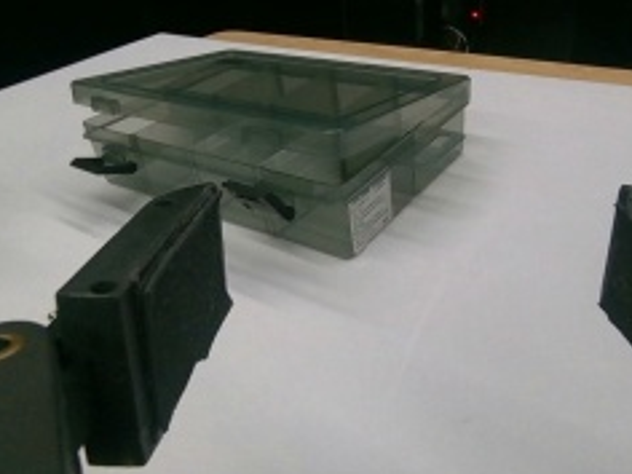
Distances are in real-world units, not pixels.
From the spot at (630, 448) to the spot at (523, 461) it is 0.033 m.
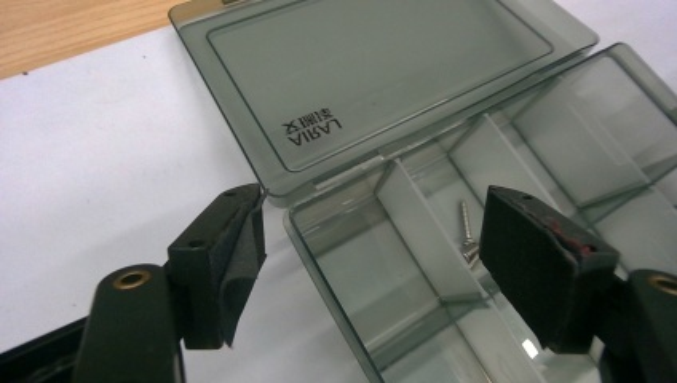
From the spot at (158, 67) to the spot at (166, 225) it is 0.089 m.
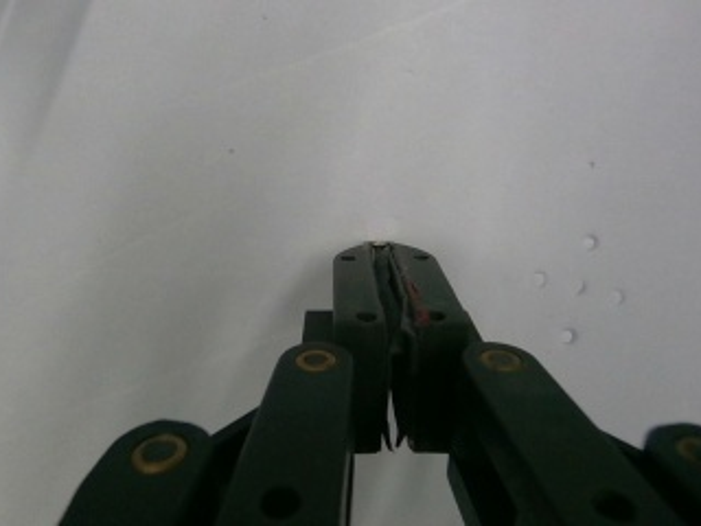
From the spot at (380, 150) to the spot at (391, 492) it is 0.079 m.
